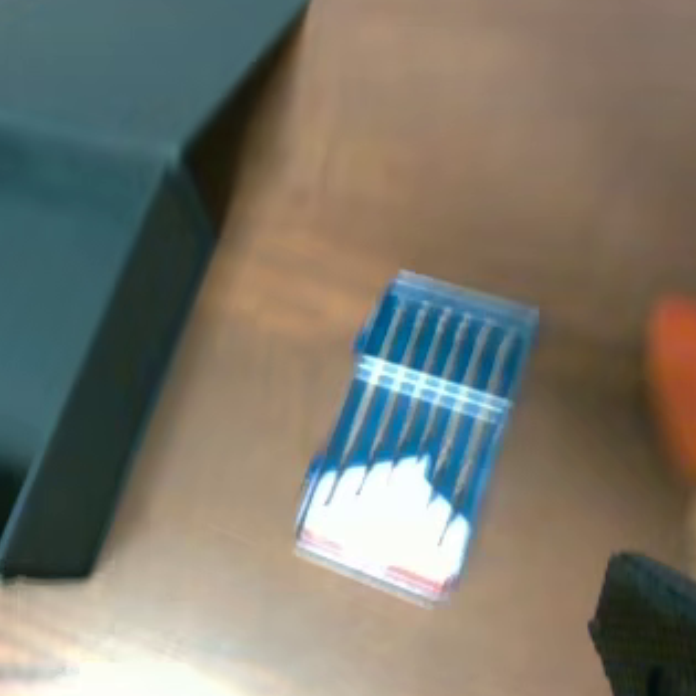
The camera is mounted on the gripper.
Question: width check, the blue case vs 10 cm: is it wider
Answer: No

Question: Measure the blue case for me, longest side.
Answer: 14.1 cm

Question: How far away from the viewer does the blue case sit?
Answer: 32.2 cm

